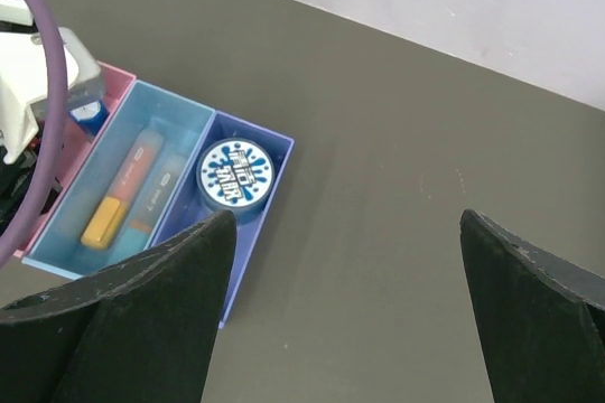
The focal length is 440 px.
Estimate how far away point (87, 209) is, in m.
0.375
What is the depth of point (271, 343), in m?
0.396
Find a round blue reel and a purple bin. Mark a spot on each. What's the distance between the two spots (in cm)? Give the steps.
Round blue reel: at (234, 172), depth ≈ 37.0 cm
Purple bin: at (280, 151), depth ≈ 40.9 cm
Gap across the image ≈ 3.7 cm
Depth gap = 40.9 - 37.0 = 3.9 cm
Total distance = √(gap across the image² + depth gap²) = √(3.7² + 3.9²) = 5.4 cm
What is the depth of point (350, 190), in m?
0.461
